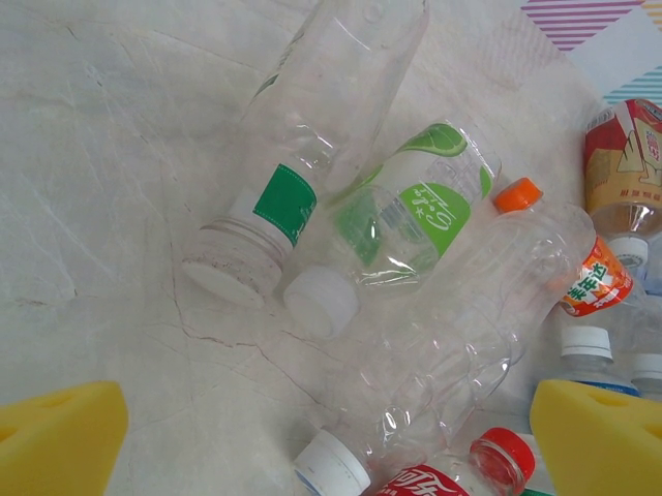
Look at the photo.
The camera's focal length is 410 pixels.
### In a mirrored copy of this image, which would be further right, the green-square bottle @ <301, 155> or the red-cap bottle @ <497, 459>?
the green-square bottle

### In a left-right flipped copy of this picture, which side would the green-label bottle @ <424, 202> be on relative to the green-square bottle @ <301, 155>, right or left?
left

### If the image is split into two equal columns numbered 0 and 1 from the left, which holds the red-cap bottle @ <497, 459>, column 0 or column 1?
column 1

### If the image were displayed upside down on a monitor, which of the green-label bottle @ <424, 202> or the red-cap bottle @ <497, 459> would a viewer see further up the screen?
the red-cap bottle

